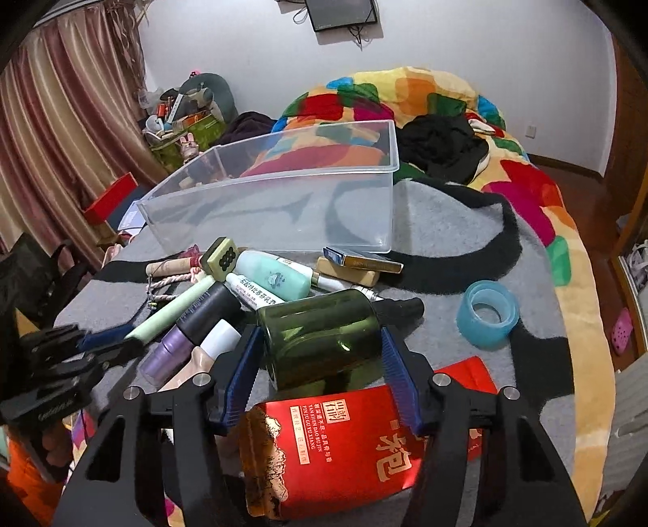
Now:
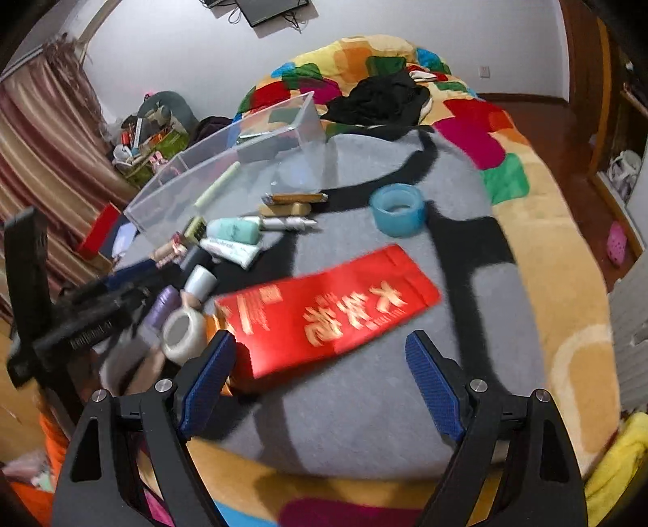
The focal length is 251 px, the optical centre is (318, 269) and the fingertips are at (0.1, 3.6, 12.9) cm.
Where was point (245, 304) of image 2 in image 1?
[301, 420]
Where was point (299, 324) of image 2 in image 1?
[370, 456]
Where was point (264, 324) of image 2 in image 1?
[325, 451]
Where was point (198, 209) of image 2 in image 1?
[226, 219]
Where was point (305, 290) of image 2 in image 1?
[379, 410]
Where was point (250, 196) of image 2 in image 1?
[297, 229]
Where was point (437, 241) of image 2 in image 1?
[516, 360]
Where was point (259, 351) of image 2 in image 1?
[316, 487]
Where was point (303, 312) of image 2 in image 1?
[376, 442]
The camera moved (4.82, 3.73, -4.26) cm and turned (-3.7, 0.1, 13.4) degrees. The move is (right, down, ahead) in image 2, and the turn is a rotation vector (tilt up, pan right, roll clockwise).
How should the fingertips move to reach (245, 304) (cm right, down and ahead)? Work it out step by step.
Same point in image 1: (301, 420)
Lens distortion: too large to triangulate
Estimated depth ≈ 13.6 cm
Right of the camera ≈ -4.1 cm
Down from the camera ≈ 2.0 cm
From the fingertips = (right, down, depth) − fingertips = (-4.1, 2.0, 13.6) − (0.1, 3.6, 12.9) = (-4.2, -1.6, 0.7) cm
Between the fingers? maybe
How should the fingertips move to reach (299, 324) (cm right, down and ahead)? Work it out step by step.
Same point in image 1: (370, 456)
Lens distortion: too large to triangulate
Estimated depth ≈ 12.9 cm
Right of the camera = (x − centre x) × depth ÷ focal length = (299 − 318) × 12.9 ÷ 251 = -1.0 cm
Down from the camera = (y − centre y) × depth ÷ focal length = (324 − 269) × 12.9 ÷ 251 = 2.8 cm
From the fingertips = (right, down, depth) − fingertips = (-1.0, 2.8, 12.9) − (0.1, 3.6, 12.9) = (-1.1, -0.8, 0.0) cm
Between the fingers? yes
